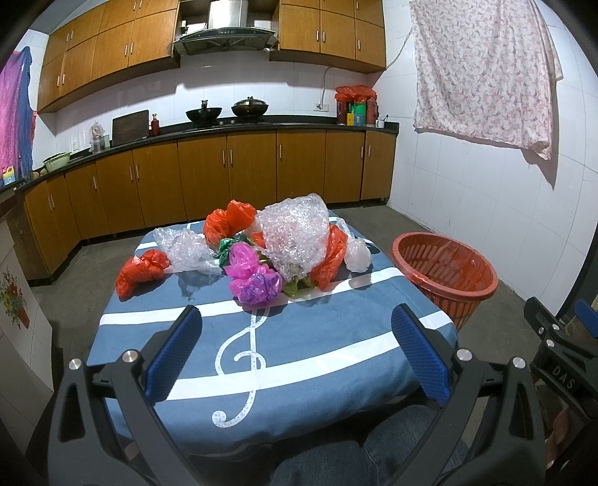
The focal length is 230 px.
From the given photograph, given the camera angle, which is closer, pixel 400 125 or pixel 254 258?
pixel 254 258

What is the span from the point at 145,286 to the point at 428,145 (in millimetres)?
2013

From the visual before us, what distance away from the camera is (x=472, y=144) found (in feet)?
3.71

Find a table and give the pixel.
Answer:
(336, 359)

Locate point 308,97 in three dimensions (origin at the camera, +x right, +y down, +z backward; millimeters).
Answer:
(102, -1495, -2001)

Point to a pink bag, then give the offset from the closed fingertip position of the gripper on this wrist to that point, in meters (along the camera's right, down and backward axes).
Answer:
(254, 276), offset (-0.060, 0.010, -0.177)

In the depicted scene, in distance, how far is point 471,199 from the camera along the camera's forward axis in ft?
4.14

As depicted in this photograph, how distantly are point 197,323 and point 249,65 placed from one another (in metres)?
2.39

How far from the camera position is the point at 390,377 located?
22.5cm

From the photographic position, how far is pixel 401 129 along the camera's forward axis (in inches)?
70.34

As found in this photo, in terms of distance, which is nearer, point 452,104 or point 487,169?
point 487,169

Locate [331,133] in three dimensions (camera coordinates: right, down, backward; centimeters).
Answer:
(27.3, -90.7, -171.8)

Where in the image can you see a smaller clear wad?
(185, 250)

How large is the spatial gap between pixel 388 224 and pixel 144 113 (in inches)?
97.07

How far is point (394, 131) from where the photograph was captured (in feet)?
6.07

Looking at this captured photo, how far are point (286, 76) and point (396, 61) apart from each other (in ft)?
3.66

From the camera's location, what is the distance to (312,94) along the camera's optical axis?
6.537 feet

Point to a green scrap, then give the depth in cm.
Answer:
[226,248], 40.8 cm

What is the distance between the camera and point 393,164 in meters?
2.02

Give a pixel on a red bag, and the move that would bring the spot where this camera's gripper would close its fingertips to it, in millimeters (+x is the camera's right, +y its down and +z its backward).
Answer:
(139, 269), offset (-275, 10, -198)

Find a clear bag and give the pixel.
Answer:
[356,254]

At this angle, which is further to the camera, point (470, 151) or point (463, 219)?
point (463, 219)

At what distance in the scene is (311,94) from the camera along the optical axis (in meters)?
1.99
